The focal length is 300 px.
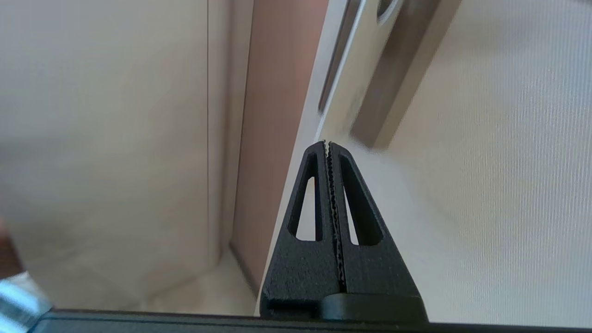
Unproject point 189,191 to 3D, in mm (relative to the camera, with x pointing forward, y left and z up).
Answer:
(755, 272, -62)

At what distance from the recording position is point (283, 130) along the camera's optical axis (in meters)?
0.615

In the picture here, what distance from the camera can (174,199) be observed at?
0.737 m

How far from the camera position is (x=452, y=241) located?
0.777 ft

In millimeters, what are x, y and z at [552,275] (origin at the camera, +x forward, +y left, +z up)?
(186, -163, -69)

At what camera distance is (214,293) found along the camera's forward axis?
964 millimetres

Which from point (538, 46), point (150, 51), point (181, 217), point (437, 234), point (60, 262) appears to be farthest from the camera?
point (181, 217)

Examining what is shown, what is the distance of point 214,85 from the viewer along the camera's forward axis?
60.6cm

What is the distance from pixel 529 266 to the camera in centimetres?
19.6

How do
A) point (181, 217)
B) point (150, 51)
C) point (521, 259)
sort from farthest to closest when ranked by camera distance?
point (181, 217) → point (150, 51) → point (521, 259)

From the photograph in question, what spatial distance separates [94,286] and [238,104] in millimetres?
600

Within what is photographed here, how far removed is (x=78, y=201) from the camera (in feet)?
1.914

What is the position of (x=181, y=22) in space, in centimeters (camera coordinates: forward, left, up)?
(49.2, 19.1, 24.1)

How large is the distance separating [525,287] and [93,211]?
717 mm

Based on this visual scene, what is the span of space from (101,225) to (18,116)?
293 mm

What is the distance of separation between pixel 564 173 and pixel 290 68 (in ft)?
1.462

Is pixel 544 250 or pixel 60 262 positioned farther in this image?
pixel 60 262

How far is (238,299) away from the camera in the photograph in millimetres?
955

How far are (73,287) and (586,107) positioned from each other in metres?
0.947

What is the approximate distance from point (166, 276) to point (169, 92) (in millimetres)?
626

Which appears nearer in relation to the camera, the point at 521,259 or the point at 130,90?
the point at 521,259

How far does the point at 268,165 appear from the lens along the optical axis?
717 mm
